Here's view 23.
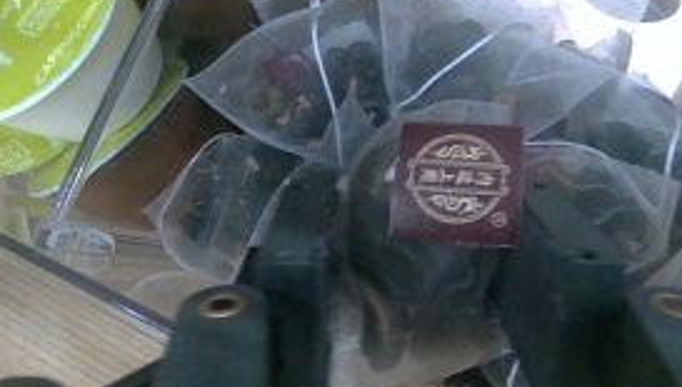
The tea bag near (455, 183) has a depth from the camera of 3.0 in.
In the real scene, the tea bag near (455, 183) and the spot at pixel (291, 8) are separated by 3.2 in, point to point.
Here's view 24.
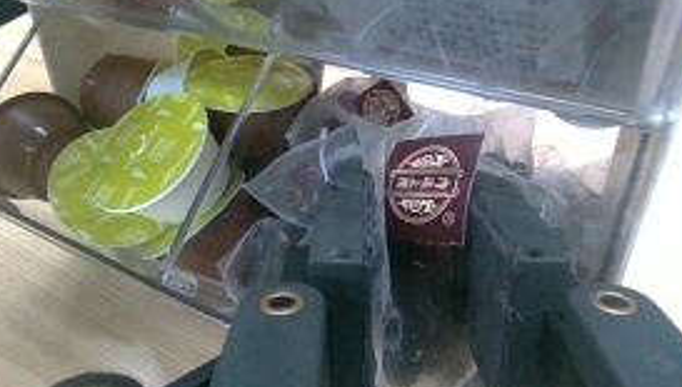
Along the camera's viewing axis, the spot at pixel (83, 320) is 10.7 in out.
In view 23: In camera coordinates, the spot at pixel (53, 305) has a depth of 7.2 in.
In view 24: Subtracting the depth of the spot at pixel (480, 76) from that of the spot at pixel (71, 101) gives 5.2 in.
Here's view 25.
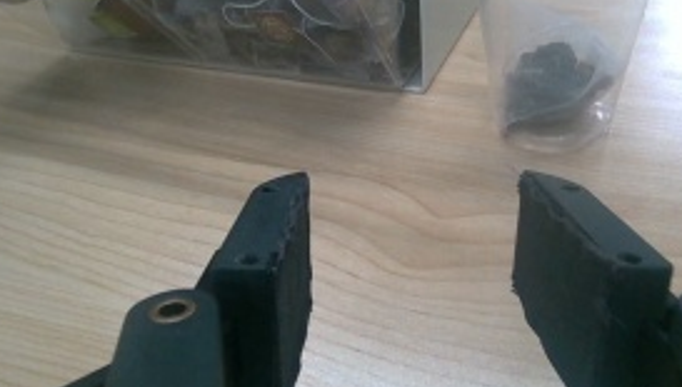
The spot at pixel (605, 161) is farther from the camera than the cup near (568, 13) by 1.3 in.
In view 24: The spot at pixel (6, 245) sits 12.5 in from the camera.
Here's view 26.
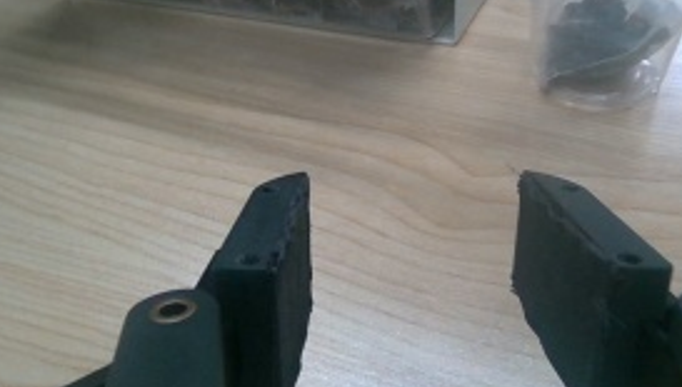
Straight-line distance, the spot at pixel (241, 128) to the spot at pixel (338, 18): 2.8 in.
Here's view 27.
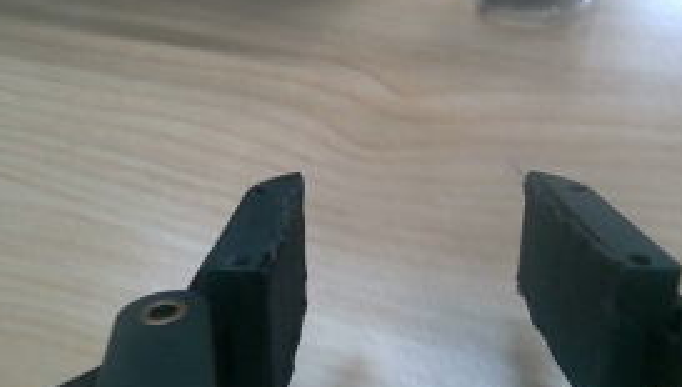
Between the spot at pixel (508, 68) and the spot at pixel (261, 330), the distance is 5.4 in.
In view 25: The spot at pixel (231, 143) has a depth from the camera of 10.3 in.
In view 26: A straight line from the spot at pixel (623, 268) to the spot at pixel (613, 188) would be 4.6 in long.
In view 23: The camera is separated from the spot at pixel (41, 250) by 4.1 in.
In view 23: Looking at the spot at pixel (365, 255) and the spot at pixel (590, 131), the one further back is the spot at pixel (590, 131).
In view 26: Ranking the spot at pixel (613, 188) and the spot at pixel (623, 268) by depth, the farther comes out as the spot at pixel (613, 188).
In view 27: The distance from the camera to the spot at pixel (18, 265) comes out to 6.3 in.
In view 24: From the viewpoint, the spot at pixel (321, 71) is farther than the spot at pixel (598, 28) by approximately 5.3 in.
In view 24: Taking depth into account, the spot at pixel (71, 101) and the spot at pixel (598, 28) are 9.7 in apart.
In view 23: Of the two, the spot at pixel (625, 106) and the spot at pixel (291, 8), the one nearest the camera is the spot at pixel (625, 106).
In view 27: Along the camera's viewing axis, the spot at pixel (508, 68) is 6.9 in out.
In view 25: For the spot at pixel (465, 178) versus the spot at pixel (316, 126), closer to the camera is the spot at pixel (465, 178).
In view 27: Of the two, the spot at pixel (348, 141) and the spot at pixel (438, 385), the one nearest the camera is the spot at pixel (438, 385).
